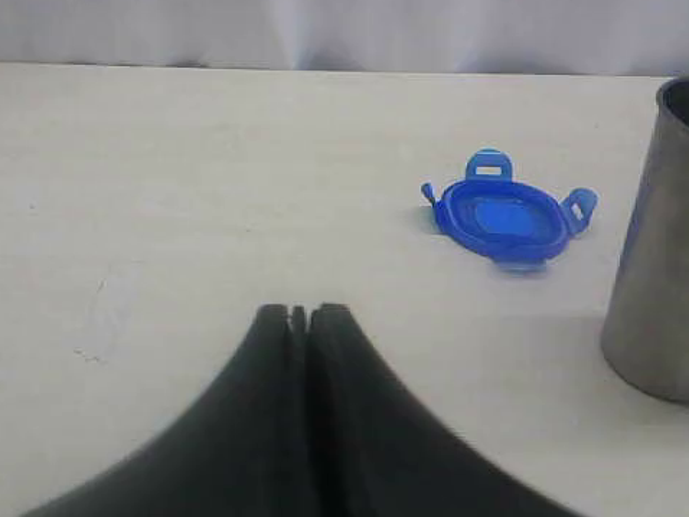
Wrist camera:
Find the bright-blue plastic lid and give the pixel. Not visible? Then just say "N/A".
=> <505, 215>
